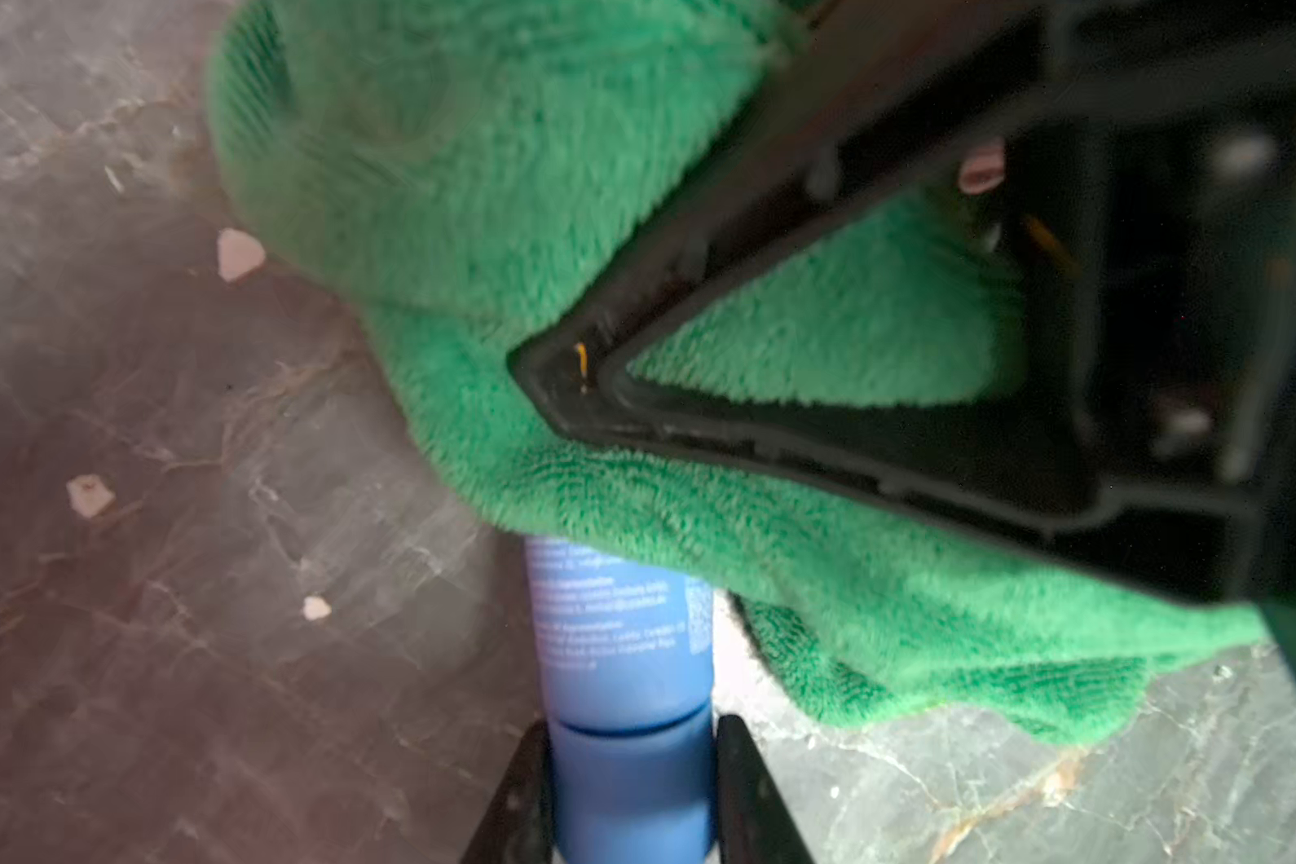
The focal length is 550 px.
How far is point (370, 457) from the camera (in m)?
0.10
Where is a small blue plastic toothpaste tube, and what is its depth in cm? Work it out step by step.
Position in the image: (624, 619)
Opposite edges: (547, 713), (711, 711)
Size in pixels = sqrt((711 - 547)^2 + (713 - 711)^2) = 164 px
Actual size ≈ 2.6 cm
Depth = focal length * actual size / size in pixels = 550 * 2.6 / 164 = 8.7 cm
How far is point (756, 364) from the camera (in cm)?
6.4
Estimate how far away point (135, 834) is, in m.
0.10
